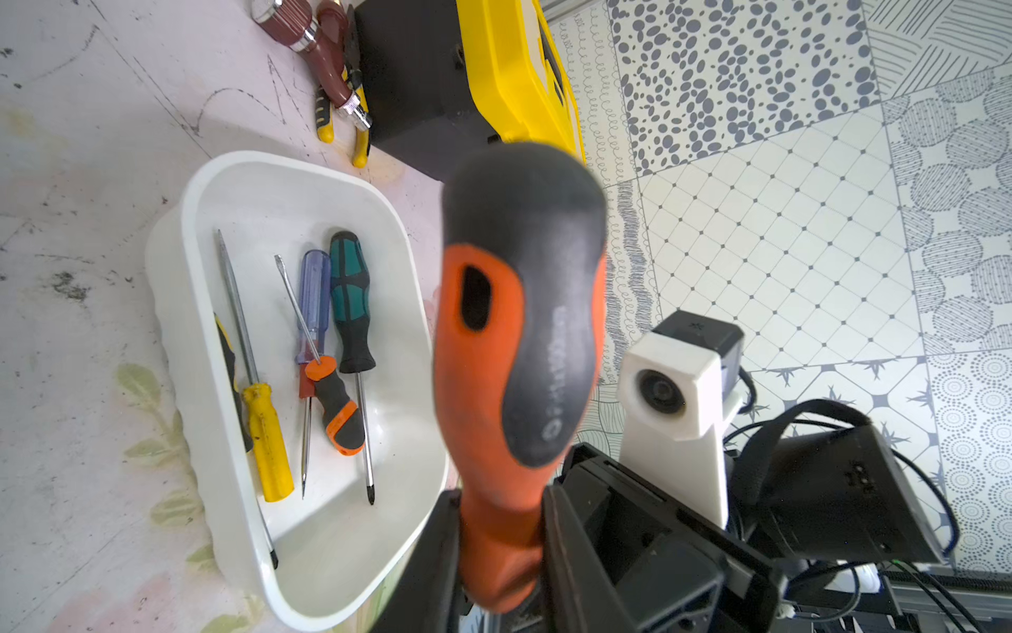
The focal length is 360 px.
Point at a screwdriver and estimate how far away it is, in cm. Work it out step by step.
Location: (265, 429)
Opposite edges: (219, 230), (281, 499)
Span in pixels = √((281 - 219)² + (499 - 230)²) = 276 px
Real span ≈ 16.3 cm
Distance = focal length × real span / span in pixels = 360 × 16.3 / 276 = 21.3 cm
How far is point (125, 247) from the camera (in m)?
0.186
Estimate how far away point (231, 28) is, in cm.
25.7
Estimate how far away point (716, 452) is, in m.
0.148
